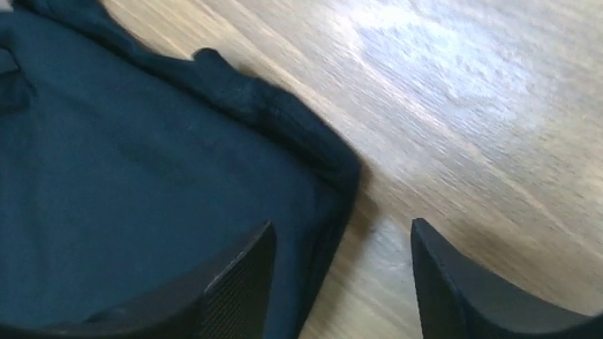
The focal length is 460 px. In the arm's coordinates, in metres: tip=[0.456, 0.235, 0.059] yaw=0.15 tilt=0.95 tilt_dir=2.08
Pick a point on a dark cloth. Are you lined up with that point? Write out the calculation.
Dark cloth: at (136, 160)
Where the gripper would land, going straight down: (384, 218)
Error right in the image ≈ -0.127 m
Error up in the image ≈ 0.025 m
Image right, in the arm's axes = (cos(yaw), sin(yaw)) = (cos(0.15), sin(0.15)) = (0.989, 0.149)
Image up, in the arm's axes = (-sin(yaw), cos(yaw)) = (-0.149, 0.989)
Move = error right * image right + error up * image up = -0.127 * (0.989, 0.149) + 0.025 * (-0.149, 0.989) = (-0.129, 0.006) m
Goal = tip + move = (0.456, 0.235) + (-0.129, 0.006) = (0.327, 0.241) m
Length of the move = sqrt((-0.129)^2 + 0.006^2) = 0.129 m
Lined up (within 0.02 m)? 0.129 >= 0.02, so no
